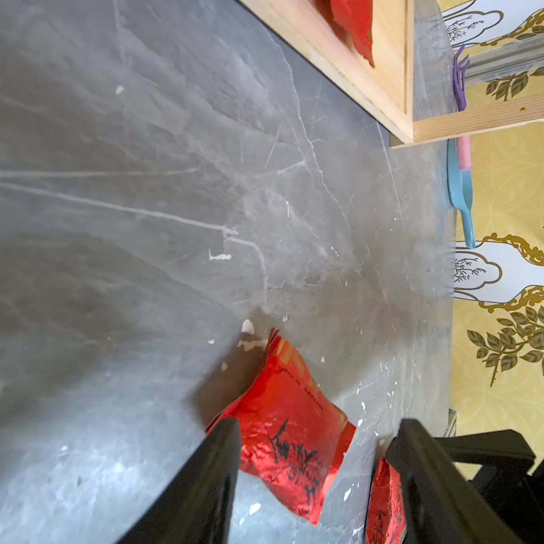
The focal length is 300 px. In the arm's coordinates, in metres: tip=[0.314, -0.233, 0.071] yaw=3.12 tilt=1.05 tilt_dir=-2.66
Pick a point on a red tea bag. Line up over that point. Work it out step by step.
Red tea bag: at (298, 433)
Going straight down, the gripper lands at: (185, 384)
Gap right in the image ~ 0.044 m
Gap up in the image ~ -0.033 m
Image right, in the arm's axes = (cos(yaw), sin(yaw)) = (cos(3.12), sin(3.12)) = (-1.000, 0.022)
Image up, in the arm's axes = (-sin(yaw), cos(yaw)) = (-0.022, -1.000)
Move = gap right * image right + gap up * image up = 0.044 * (-1.000, 0.022) + (-0.033) * (-0.022, -1.000) = (-0.043, 0.034) m
Goal = tip + move = (0.314, -0.233) + (-0.043, 0.034) = (0.271, -0.199) m
Length of the move = sqrt((-0.043)**2 + 0.034**2) = 0.055 m
Lined up before moving (within 0.02 m)? 0.055 >= 0.02, so no
